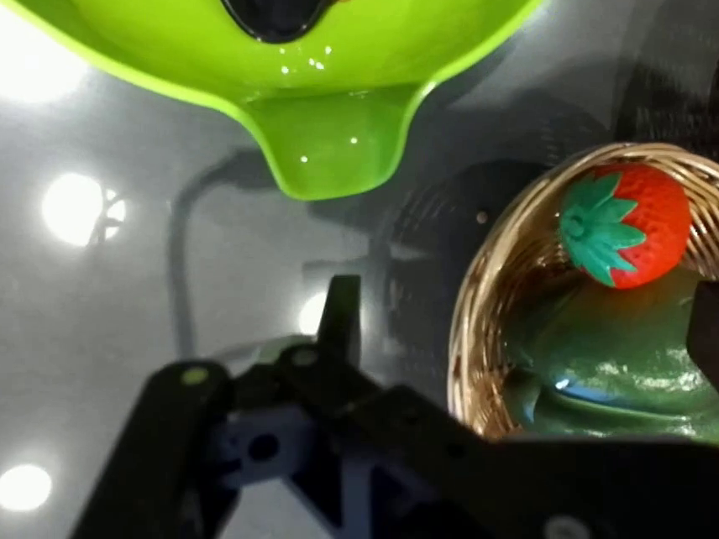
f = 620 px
To back away from the red strawberry at (x=626, y=212), should the gripper move toward the left or right side of the image? Return JSON.
=> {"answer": "left"}
Suppose the robot wants the red strawberry at (x=626, y=212) to leave its view as fast as possible. Should it rotate the camera right or left? Return JSON.
=> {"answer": "left"}
